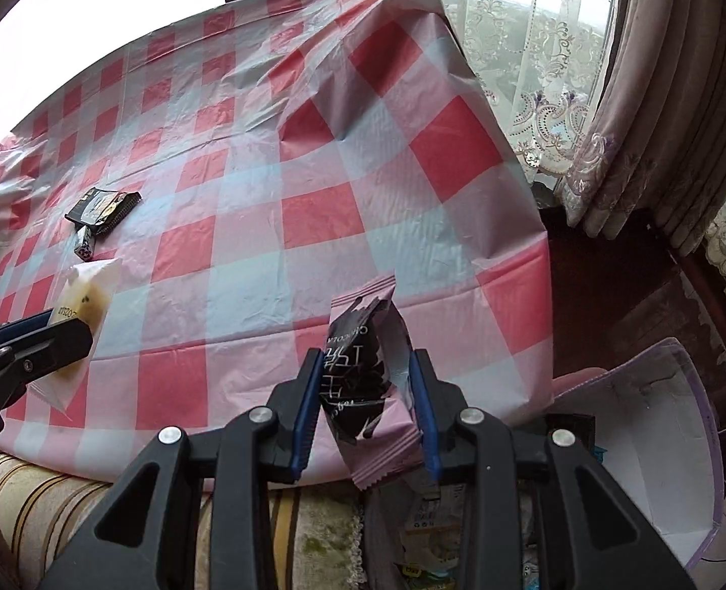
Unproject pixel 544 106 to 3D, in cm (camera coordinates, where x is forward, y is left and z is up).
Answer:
(67.9, -53.7, 54.9)

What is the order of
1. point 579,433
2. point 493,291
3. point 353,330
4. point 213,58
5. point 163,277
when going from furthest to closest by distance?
point 213,58
point 579,433
point 163,277
point 493,291
point 353,330

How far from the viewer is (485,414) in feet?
0.261

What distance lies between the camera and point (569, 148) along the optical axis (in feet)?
2.731

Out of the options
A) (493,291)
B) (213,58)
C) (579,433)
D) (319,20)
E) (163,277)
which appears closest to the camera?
(493,291)

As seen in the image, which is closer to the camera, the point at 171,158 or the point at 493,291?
the point at 493,291

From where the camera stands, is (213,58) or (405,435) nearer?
(405,435)

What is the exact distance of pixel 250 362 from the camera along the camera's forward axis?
0.165 meters

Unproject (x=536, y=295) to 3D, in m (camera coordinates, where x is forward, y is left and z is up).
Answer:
(0.159, -0.099, -0.001)

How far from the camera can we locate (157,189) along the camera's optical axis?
26.3cm

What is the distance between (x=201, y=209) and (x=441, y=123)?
0.205 meters

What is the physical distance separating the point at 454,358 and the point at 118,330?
0.230 metres

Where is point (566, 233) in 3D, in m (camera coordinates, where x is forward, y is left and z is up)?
(1.038, -0.816, 0.234)

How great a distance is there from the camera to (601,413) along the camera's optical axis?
253 mm

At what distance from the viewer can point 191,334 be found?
0.175m

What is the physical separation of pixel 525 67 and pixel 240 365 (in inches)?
36.40

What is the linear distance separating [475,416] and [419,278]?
117 millimetres

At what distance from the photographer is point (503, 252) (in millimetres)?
177

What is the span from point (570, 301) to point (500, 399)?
1.004m

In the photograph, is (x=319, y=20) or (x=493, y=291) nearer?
(x=493, y=291)

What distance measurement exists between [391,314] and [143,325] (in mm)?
174

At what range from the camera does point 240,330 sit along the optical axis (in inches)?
6.89

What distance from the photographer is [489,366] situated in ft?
0.510
